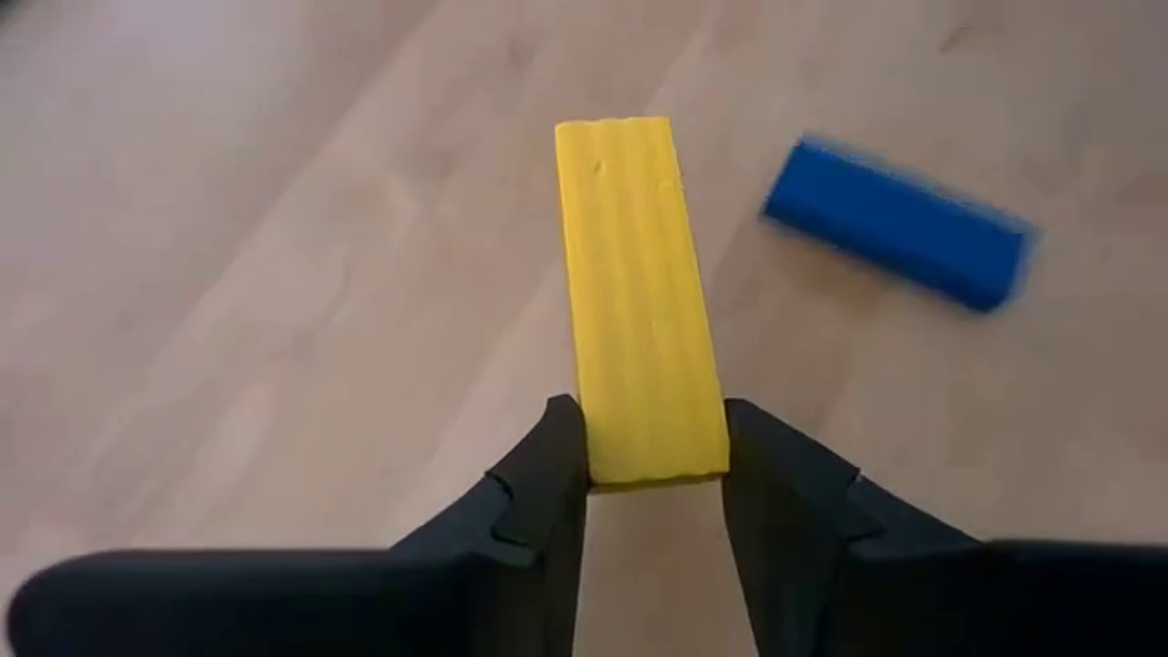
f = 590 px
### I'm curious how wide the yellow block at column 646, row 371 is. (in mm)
about 23 mm

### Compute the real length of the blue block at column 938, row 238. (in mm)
about 69 mm

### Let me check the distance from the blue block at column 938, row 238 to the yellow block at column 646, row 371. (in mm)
about 114 mm

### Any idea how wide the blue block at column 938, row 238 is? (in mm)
about 27 mm

